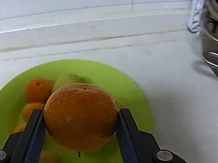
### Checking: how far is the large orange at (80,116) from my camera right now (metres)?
~0.106 m

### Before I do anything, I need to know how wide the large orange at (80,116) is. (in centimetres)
~4.0 cm

